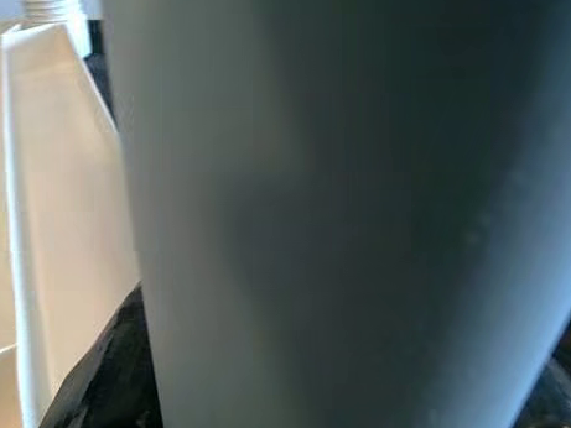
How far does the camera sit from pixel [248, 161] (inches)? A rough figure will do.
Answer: The camera is separated from pixel [248, 161] by 2 inches.
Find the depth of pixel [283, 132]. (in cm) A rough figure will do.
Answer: Pixel [283, 132] appears at a camera distance of 5 centimeters.
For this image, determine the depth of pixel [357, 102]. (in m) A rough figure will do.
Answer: The distance from the camera to pixel [357, 102] is 0.05 meters.
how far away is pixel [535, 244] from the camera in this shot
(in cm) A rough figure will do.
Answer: Pixel [535, 244] sits 5 centimeters from the camera.
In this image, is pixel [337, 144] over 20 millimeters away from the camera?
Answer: yes
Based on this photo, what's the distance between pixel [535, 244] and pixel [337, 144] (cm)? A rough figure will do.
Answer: The actual distance between pixel [535, 244] and pixel [337, 144] is close to 2 centimeters.
